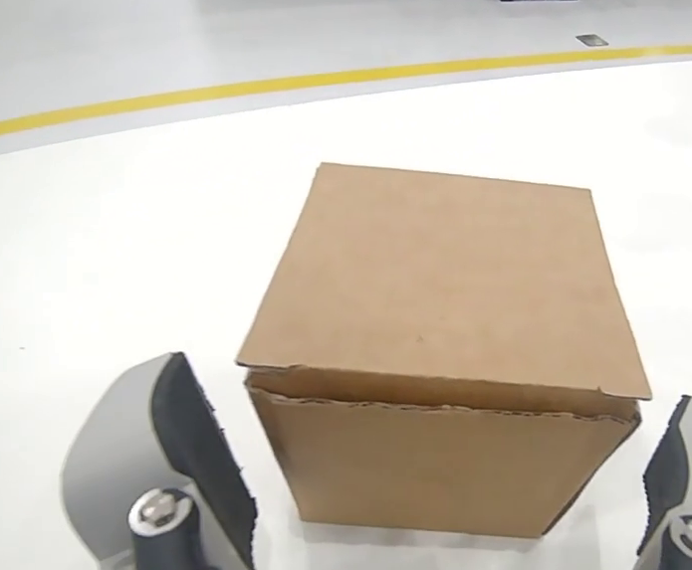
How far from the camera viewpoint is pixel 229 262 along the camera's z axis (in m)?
0.255

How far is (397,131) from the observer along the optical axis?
0.334 m

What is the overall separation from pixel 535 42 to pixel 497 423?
8.171 feet

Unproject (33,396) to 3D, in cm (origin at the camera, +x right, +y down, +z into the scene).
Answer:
(-12.5, 4.5, 20.4)

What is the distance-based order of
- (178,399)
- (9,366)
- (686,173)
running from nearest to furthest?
(178,399) < (9,366) < (686,173)

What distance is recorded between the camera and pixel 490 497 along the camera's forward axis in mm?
122

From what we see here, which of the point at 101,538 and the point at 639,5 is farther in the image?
the point at 639,5

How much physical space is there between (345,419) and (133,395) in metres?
0.041

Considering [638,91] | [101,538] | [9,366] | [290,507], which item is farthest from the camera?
[638,91]

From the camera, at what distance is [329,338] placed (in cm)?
10.1

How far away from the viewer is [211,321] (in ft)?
0.744

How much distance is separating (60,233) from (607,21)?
113.32 inches

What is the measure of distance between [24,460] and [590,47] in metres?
2.593

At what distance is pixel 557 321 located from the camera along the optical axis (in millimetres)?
101

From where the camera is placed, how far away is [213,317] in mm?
228

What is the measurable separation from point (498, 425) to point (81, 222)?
26.2 centimetres

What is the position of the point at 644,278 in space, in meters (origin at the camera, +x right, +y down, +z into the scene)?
(0.153, -0.006, 0.228)

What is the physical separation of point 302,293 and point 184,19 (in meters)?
2.542

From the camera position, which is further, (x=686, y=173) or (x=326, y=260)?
(x=686, y=173)

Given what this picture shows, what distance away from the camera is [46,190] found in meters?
0.306

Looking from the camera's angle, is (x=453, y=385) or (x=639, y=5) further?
(x=639, y=5)

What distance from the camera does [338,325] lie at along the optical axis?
0.104 metres

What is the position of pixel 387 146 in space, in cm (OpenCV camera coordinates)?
(2.7, -8.7, 32.3)
